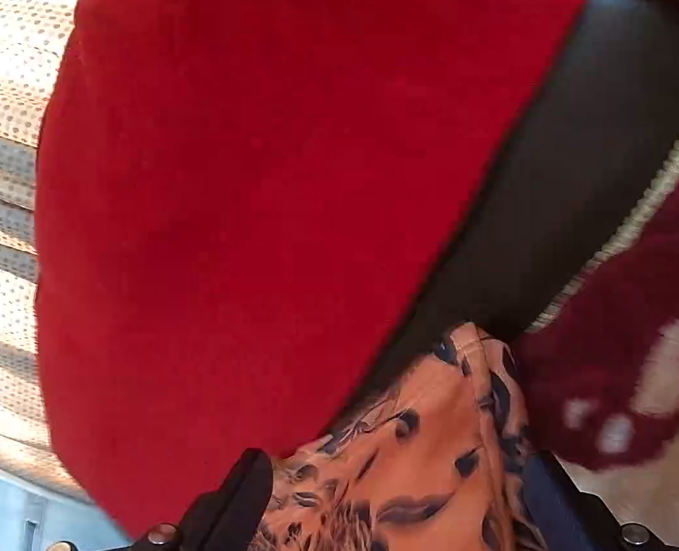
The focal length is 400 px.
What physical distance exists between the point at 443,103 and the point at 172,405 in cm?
41.9

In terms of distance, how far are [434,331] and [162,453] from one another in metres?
0.44

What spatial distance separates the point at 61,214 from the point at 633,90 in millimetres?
575

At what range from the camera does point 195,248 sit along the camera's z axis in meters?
0.33

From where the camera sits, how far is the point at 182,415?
16.64 inches

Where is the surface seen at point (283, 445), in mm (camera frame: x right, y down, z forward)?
(-58, 163, 360)

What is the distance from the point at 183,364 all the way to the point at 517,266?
33.4cm

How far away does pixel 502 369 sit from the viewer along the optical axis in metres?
0.17

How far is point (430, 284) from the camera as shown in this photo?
0.813ft

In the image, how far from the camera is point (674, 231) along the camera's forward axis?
0.15 m

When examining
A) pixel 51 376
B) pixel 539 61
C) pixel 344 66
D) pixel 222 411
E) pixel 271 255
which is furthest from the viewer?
pixel 51 376

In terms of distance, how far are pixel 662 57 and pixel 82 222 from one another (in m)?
0.55

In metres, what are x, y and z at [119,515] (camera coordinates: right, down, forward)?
(-0.526, 0.508, 0.681)

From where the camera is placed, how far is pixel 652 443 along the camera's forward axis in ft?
0.39

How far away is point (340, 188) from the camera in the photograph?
0.26 m

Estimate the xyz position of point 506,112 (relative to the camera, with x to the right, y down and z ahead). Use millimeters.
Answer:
(91, -97, 200)

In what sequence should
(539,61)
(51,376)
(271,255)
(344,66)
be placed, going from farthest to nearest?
(51,376) > (271,255) > (344,66) > (539,61)

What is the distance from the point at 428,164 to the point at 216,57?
0.19m

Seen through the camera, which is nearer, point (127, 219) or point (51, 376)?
point (127, 219)

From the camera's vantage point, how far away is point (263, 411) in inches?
14.06

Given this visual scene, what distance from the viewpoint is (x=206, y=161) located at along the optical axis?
300mm

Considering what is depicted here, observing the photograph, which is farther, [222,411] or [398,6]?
[222,411]

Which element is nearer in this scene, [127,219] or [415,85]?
[415,85]
